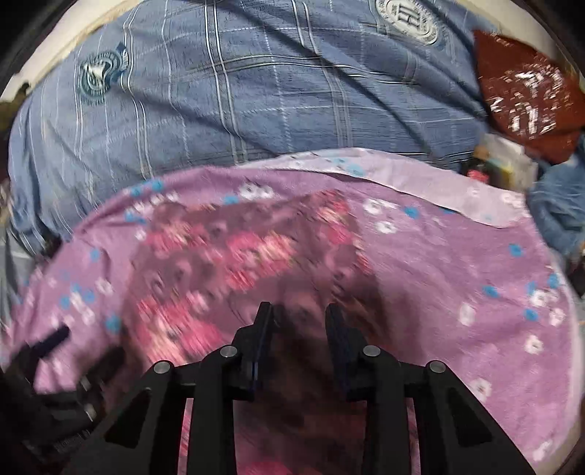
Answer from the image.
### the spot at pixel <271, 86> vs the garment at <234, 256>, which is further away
I think the spot at pixel <271, 86>.

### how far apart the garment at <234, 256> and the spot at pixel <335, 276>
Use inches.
3.0 inches

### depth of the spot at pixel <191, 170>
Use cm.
Approximately 26.8 centimetres.

